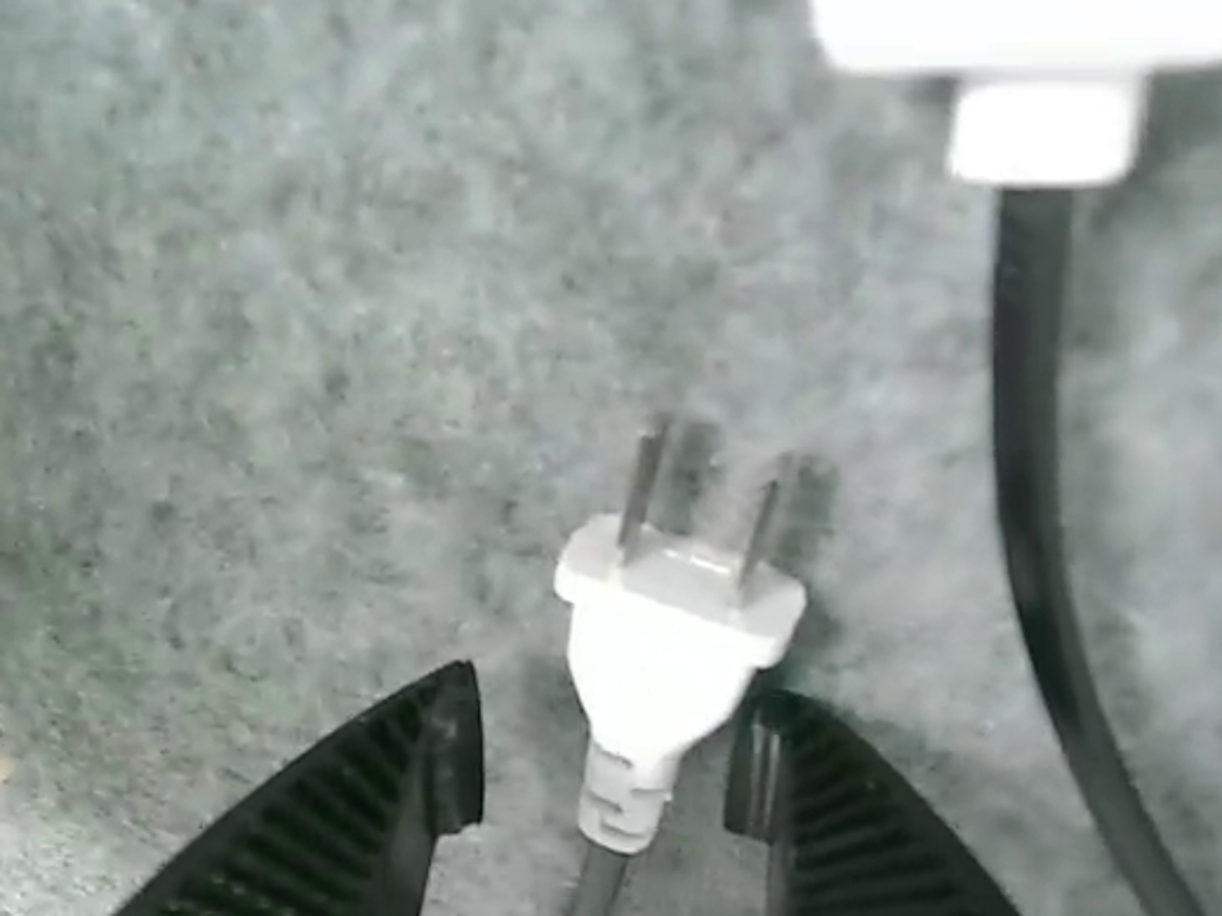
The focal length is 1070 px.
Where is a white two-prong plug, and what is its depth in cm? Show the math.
Position in the image: (679, 620)
Opposite edges: (556, 569), (741, 701)
Size in the image = √((741 − 556)² + (701 − 569)²) = 227 px
Real size ≈ 2.6 cm
Distance from the camera = focal length × real size / size in the image = 1070 × 2.6 / 227 = 12.3 cm
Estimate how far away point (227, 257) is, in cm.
12.7
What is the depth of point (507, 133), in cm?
11.0
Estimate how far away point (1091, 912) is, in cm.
13.2
